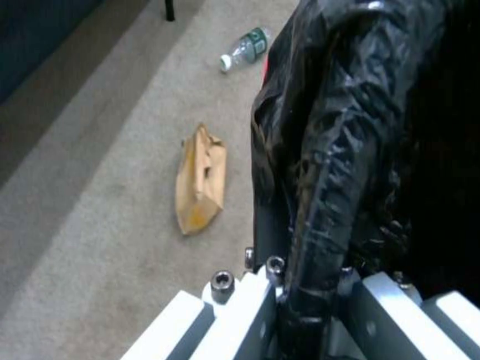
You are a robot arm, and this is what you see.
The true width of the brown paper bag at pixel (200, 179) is 100 millimeters.
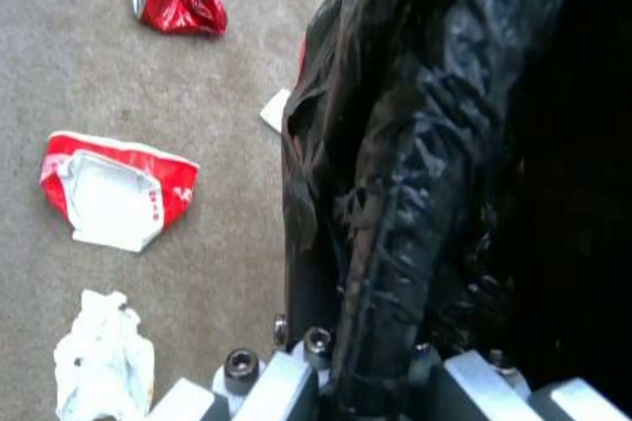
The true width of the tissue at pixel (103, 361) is 91 millimeters.
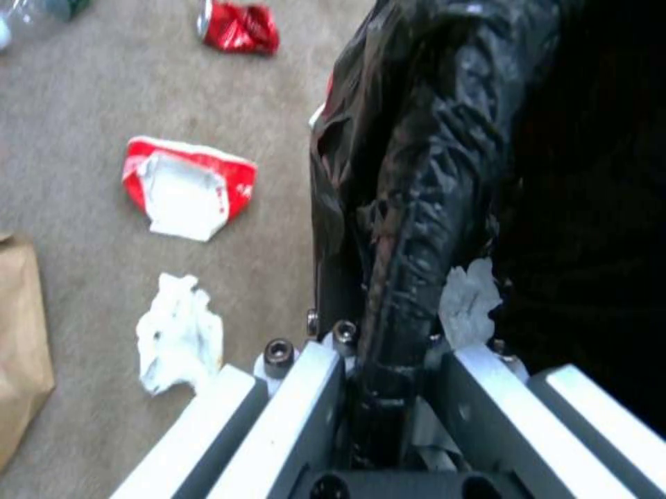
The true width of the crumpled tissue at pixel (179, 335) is 90 millimeters.
